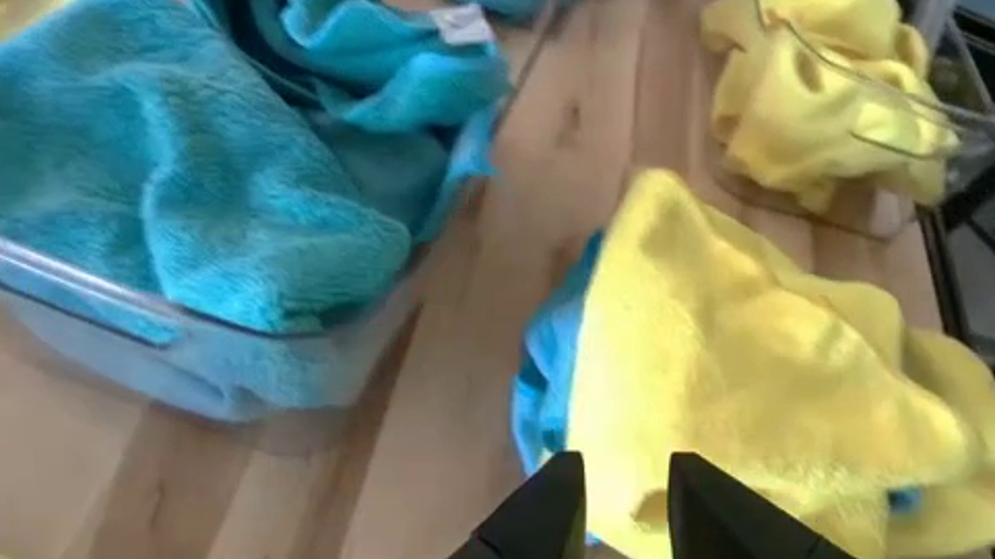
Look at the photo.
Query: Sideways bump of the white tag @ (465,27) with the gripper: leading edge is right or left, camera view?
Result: Left.
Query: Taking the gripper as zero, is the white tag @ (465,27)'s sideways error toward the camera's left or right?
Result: Left.
